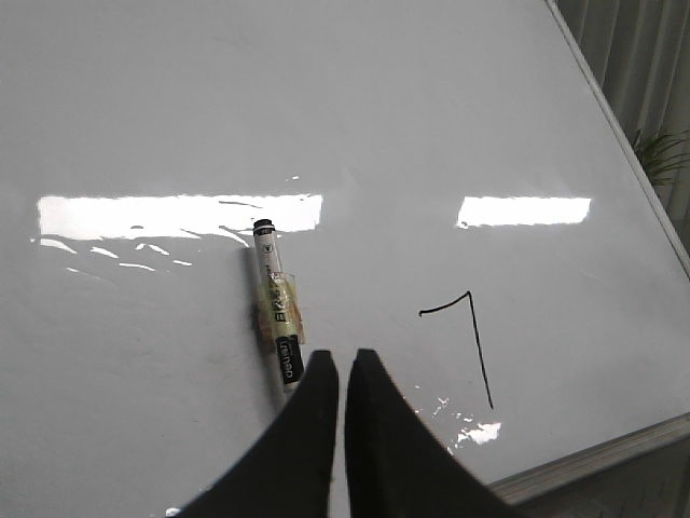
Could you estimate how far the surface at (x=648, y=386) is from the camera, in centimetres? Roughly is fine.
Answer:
48 cm
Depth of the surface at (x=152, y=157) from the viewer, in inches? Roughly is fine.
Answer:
14 in
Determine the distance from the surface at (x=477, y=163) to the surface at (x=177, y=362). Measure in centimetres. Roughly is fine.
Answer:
33 cm
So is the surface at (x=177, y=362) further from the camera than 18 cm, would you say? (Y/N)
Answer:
Y
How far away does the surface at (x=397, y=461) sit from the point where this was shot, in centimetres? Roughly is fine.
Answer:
7 cm
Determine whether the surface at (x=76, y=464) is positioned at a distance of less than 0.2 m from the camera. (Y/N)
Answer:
N
